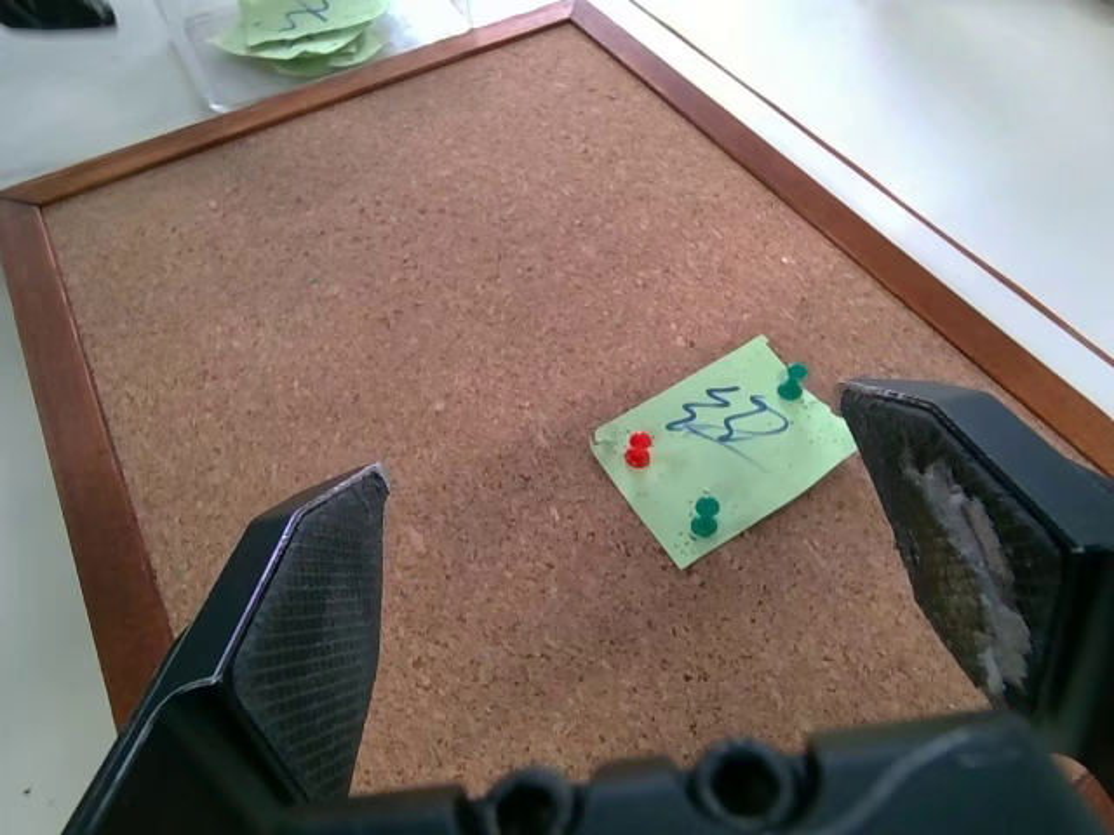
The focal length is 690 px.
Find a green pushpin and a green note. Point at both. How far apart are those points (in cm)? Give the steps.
Green pushpin: at (791, 390), depth ≈ 22.4 cm
Green note: at (749, 447), depth ≈ 21.5 cm
Gap across the image ≈ 2.5 cm
Depth gap = 22.4 - 21.5 = 0.9 cm
Straight-line distance = √(gap across the image² + depth gap²) = √(2.5² + 0.9²) = 2.7 cm
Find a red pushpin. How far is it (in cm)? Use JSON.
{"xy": [636, 456], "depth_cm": 21.1}
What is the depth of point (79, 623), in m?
0.200
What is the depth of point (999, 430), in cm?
7.1
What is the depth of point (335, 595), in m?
0.082
